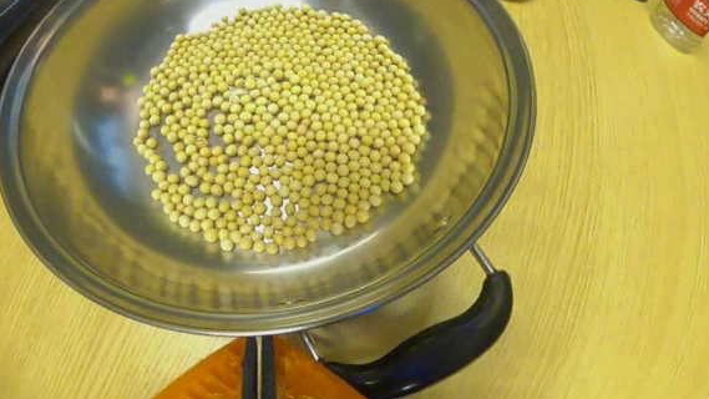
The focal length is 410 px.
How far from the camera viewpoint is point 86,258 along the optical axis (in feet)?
0.438

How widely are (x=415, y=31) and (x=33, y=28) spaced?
29.5 centimetres

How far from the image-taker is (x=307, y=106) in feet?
0.680

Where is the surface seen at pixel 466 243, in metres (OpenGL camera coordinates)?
(0.036, -0.016, -0.125)

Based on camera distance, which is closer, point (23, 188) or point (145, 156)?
point (23, 188)

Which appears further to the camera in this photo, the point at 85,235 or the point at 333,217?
the point at 333,217

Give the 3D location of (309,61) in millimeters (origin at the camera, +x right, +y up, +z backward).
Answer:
(-23, 89, -216)

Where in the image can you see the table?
[619, 216]

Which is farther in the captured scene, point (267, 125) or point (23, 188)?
point (267, 125)

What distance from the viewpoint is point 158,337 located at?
183 mm

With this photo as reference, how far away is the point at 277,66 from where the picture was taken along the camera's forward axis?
0.214 metres

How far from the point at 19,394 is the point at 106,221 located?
0.518ft

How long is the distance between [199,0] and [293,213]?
16.7 cm

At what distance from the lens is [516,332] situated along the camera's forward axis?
19.6cm

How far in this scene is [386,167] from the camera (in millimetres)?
197

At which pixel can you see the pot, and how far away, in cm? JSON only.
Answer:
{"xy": [86, 92], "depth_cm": 17.9}

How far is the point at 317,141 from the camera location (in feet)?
0.659

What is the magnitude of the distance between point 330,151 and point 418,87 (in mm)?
63

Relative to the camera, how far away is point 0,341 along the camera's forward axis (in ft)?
0.544
